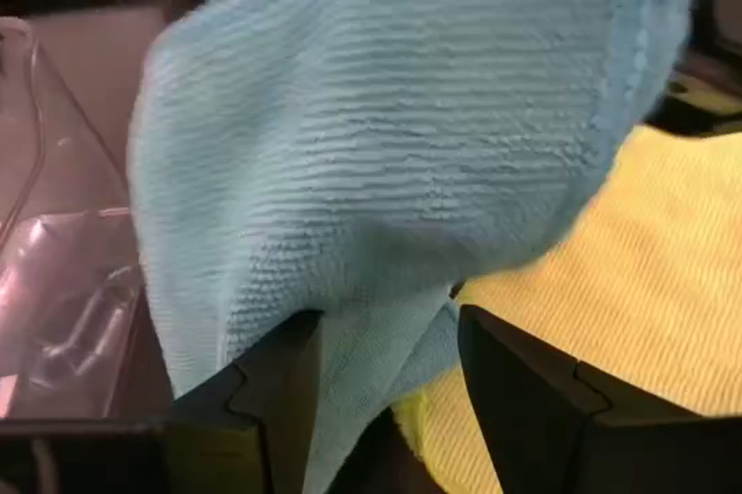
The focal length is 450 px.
Ignoring sideways offset, the cloth @ <651, 295> is ahead of the fingertips along the approach axis by 2.6 in.
Relative to my fingers, the cloth @ <651, 295> is on my right.
To line the gripper up with the turquoise towel @ <377, 142>, it needs to move 0.2 in to the left.
